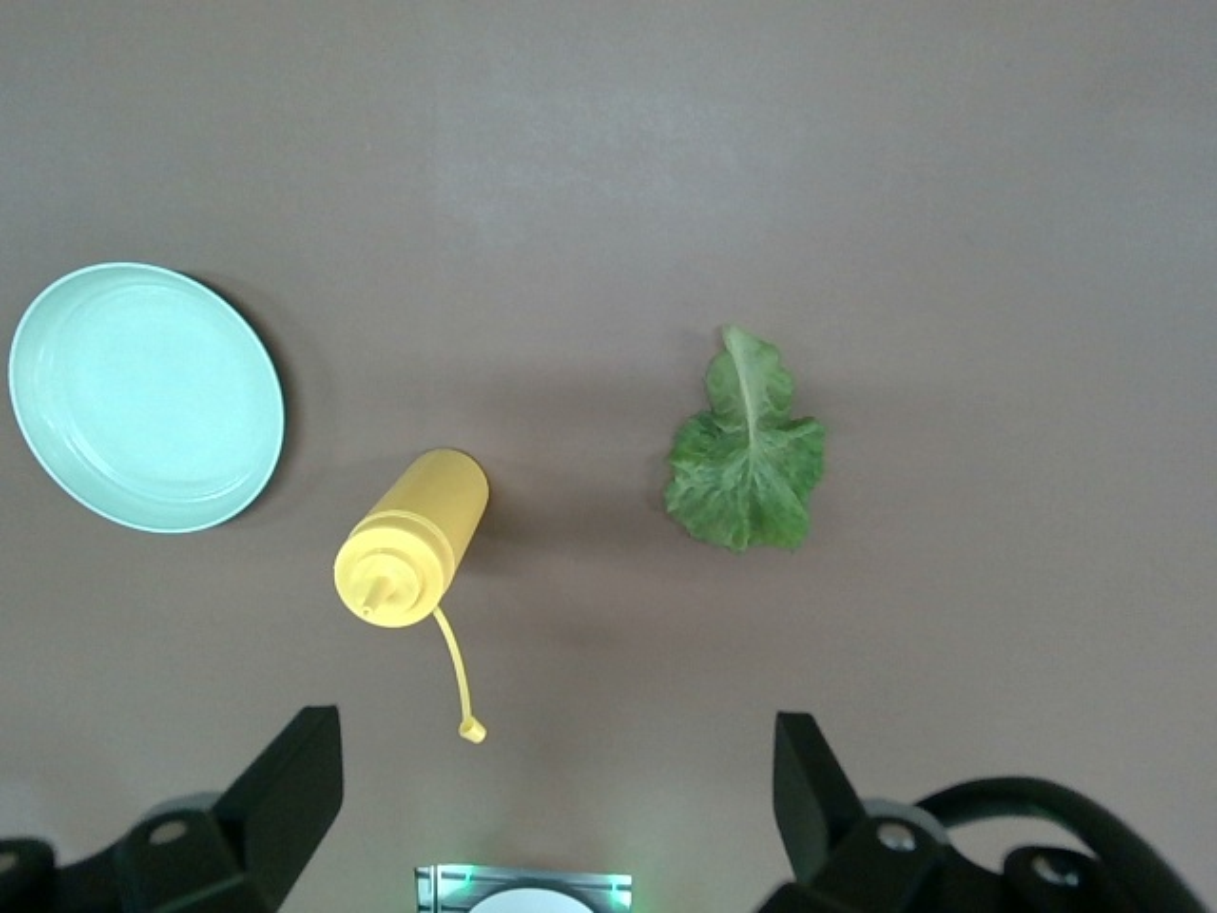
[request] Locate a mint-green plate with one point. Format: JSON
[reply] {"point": [147, 396]}
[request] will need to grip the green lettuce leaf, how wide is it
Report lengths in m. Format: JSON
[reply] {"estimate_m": 0.11}
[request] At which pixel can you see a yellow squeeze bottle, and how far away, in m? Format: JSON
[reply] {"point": [409, 543], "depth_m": 0.40}
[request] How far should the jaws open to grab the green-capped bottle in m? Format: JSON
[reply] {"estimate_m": null}
